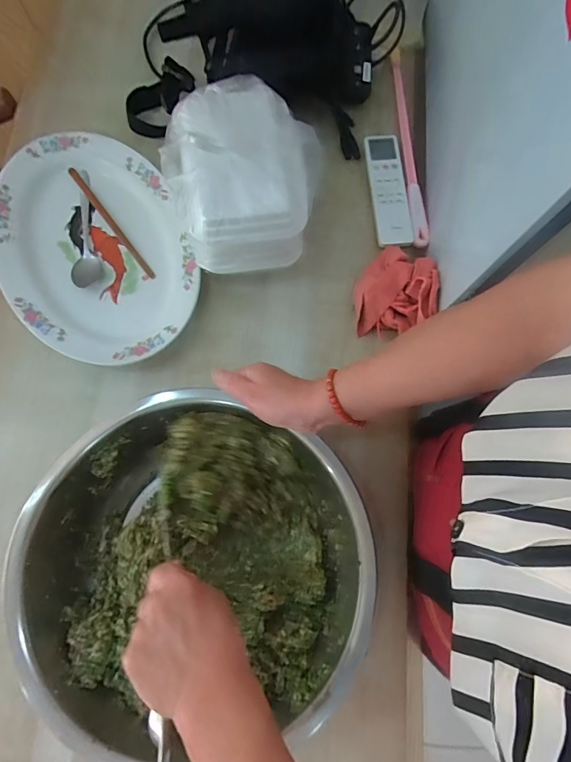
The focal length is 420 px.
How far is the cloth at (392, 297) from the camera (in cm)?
54.6
